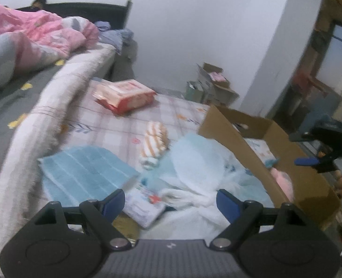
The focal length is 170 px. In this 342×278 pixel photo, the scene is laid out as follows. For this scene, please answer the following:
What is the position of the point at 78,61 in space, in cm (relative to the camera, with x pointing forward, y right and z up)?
(63.8, -40.5, 35.1)

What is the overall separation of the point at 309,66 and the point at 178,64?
2055 millimetres

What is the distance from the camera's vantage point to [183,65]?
1.857 meters

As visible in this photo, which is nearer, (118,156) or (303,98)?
(118,156)

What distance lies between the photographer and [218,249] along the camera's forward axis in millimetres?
53

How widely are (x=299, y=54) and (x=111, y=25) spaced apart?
1.885m

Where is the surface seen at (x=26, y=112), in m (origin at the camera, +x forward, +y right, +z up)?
(0.267, -0.301, 0.061)

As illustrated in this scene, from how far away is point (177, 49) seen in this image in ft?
5.698

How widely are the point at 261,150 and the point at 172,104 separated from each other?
0.345 metres

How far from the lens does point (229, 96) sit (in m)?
1.706

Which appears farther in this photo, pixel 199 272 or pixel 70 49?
pixel 70 49

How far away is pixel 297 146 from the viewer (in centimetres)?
42.9

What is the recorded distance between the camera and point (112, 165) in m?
0.308

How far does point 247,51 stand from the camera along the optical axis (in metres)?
1.516

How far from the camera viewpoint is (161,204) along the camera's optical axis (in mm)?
222

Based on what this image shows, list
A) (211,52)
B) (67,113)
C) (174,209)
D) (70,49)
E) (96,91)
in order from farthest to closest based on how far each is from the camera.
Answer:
(211,52), (70,49), (96,91), (67,113), (174,209)

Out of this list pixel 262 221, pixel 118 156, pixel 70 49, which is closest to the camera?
pixel 262 221

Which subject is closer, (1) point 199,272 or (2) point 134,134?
(1) point 199,272

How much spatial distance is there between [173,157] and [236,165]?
106 millimetres

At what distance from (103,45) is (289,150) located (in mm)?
1284

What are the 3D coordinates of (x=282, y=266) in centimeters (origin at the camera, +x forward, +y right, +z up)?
(3.6, 3.7, -4.1)

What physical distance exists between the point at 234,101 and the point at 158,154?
158.4 centimetres

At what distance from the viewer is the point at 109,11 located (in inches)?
53.03
